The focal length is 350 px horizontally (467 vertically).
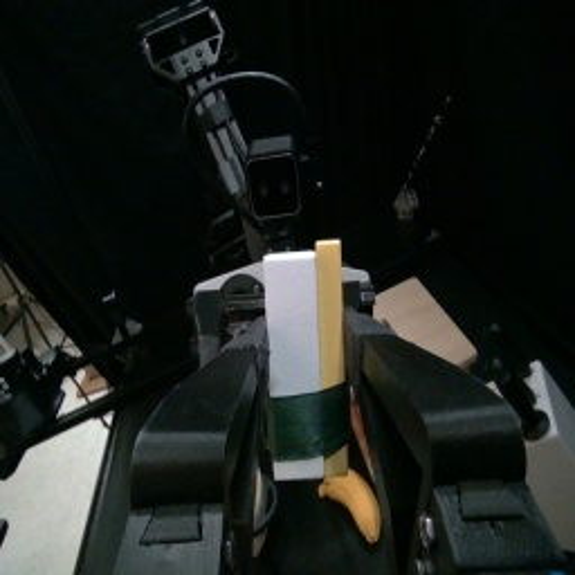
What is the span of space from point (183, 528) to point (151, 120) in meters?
0.799

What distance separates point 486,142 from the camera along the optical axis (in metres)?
0.571

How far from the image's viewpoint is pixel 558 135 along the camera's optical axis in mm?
452

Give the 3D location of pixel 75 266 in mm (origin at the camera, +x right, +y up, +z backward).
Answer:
(-499, 34, -816)

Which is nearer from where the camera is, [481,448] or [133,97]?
[481,448]

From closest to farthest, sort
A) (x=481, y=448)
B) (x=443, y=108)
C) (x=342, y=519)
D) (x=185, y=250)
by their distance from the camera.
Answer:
(x=481, y=448) < (x=342, y=519) < (x=443, y=108) < (x=185, y=250)

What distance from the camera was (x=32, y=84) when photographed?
688 mm

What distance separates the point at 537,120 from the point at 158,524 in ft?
1.898

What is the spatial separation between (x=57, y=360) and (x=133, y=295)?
0.657 ft

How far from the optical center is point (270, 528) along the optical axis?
1.573 ft

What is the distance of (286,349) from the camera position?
13.0cm

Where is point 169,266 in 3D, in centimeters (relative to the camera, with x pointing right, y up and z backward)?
(-29.9, 3.7, -88.0)

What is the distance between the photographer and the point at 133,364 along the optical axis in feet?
2.801

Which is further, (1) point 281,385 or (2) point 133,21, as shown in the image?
(2) point 133,21

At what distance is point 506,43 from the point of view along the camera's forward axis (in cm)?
48.1

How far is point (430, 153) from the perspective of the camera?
726mm

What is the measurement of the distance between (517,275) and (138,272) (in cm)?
81.1

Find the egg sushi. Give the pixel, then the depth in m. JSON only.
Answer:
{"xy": [306, 340], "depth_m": 0.130}
